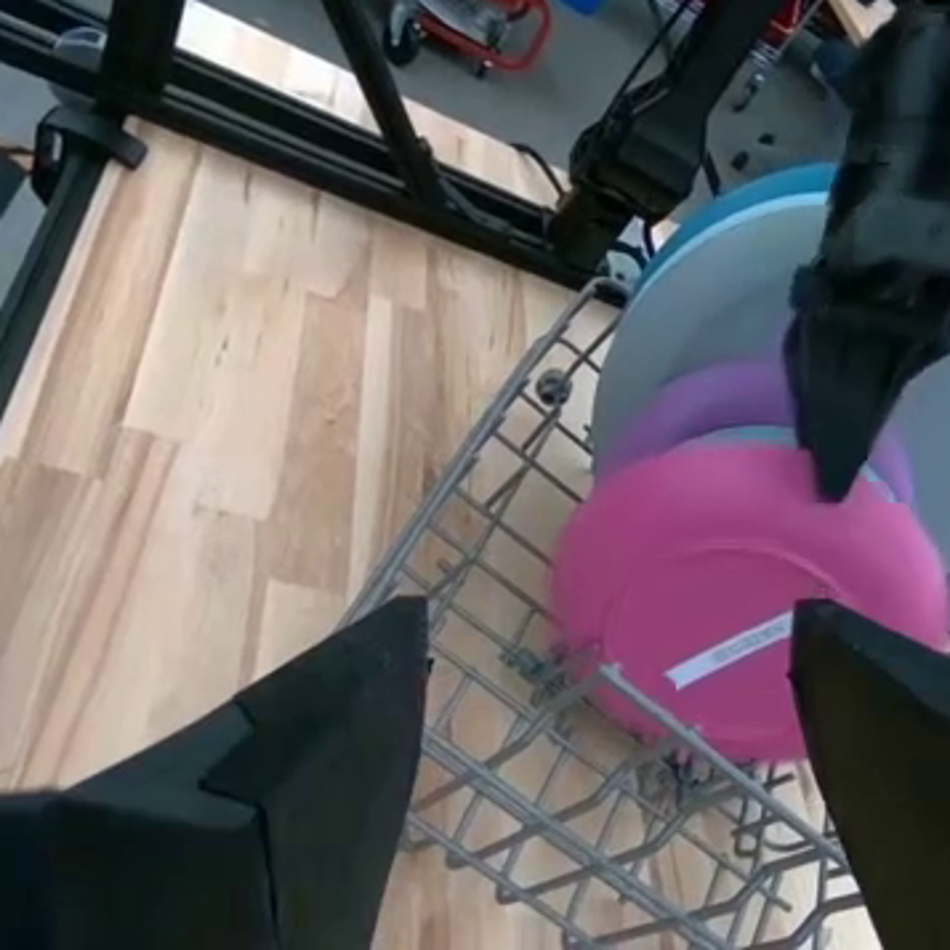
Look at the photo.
What is the remaining forward travel for the fingers to reach the pink plate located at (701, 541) in cm?
25.3 cm
Which way is the pink plate, left or right of the gripper jaws?
right
